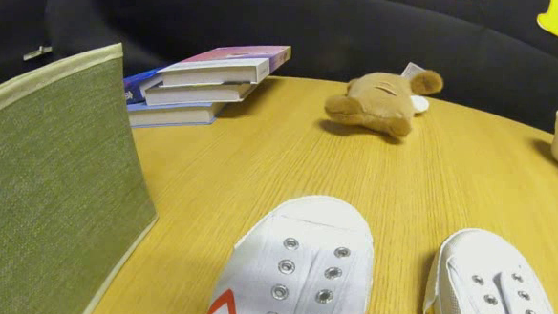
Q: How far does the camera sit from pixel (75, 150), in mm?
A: It's 163 mm away.
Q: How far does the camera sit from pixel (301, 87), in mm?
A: It's 646 mm away.
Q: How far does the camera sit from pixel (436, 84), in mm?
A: It's 487 mm away.
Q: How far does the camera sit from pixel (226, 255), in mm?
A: It's 220 mm away.
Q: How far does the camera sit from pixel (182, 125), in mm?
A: It's 466 mm away.
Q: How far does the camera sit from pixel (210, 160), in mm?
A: It's 361 mm away.
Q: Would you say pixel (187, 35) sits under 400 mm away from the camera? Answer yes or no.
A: no
